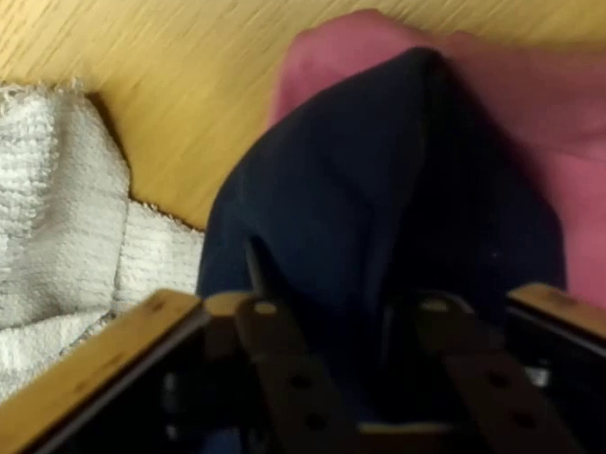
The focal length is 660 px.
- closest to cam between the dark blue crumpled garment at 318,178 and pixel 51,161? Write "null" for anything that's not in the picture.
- The dark blue crumpled garment at 318,178
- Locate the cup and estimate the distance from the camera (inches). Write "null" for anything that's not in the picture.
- null
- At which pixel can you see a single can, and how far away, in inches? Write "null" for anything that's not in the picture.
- null
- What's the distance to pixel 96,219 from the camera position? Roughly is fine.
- About 9 inches
